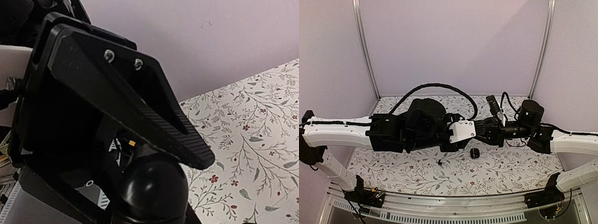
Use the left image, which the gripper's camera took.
Input: I'd like the distance from the camera to the case at (152, 190).
Output: Along the camera's viewing axis, the case at (152, 190) is 3 in out.
Input: I'd like the distance from the camera to point (222, 147).
Output: Along the camera's viewing axis, point (222, 147) is 19 in out.
Input: I'd like the distance from the camera to point (282, 185).
Output: Along the camera's viewing axis, point (282, 185) is 14 in out.
Input: I'd like the distance from the camera to point (36, 127).
Output: Along the camera's viewing axis, point (36, 127) is 4 in out.
Input: I'd like the distance from the camera to point (265, 182).
Output: Along the camera's viewing axis, point (265, 182) is 15 in out.
Input: I'd like the distance from the camera to point (103, 25).
Output: Along the camera's viewing axis, point (103, 25) is 26 in out.
